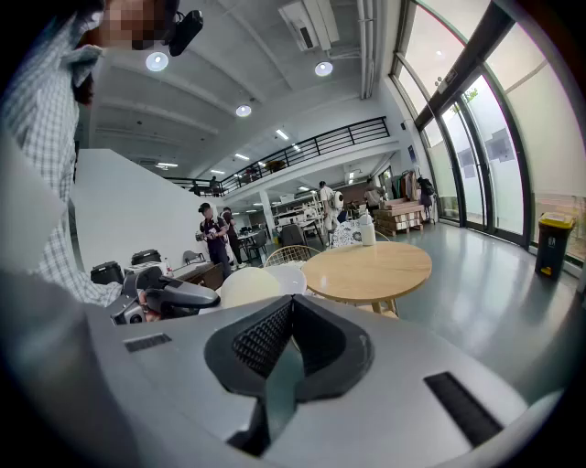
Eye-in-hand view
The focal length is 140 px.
In this picture, how far from the camera is the spot at (374, 115)?
[A] 13.8 m
[B] 3.5 m
[C] 7.0 m
[B]
farther from camera: the spot at (242, 239) or the spot at (189, 164)?
[A] the spot at (242, 239)
[B] the spot at (189, 164)
[B]
Which lies at a shorter distance from the camera: the spot at (185, 235) or the spot at (284, 181)?
[A] the spot at (284, 181)
[B] the spot at (185, 235)
[B]
